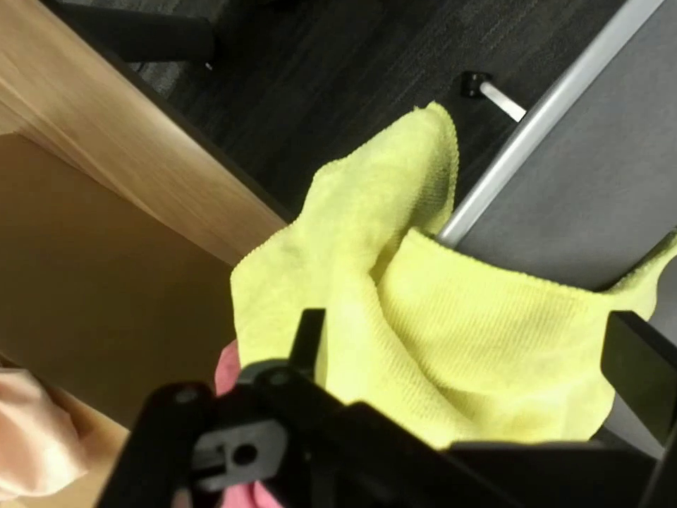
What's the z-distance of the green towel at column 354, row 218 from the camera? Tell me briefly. It's about 20.8cm away.
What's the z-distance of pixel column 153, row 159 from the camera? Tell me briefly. It's about 60.3cm away.
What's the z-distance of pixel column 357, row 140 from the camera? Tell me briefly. It's about 128.0cm away.
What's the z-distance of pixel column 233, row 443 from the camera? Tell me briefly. It's about 11.1cm away.
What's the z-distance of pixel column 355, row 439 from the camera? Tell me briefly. It's about 8.7cm away.
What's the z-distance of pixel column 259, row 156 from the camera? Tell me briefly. It's about 136.2cm away.
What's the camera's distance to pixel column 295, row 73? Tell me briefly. It's 126.0cm away.
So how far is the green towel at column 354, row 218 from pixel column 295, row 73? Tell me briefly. Best guess: 113.8cm.
